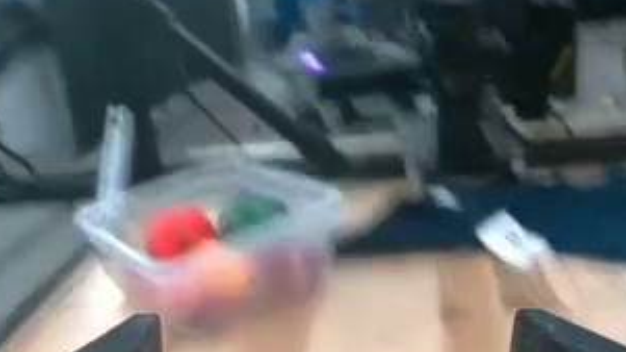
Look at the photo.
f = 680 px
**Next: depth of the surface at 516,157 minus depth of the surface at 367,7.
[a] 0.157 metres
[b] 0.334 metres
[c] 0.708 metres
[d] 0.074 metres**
a

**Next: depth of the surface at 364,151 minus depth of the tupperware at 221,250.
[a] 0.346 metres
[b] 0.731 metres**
a

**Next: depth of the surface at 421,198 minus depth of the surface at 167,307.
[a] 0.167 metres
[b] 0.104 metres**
a

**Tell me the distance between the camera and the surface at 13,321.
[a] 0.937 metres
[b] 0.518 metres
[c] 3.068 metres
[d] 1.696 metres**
b

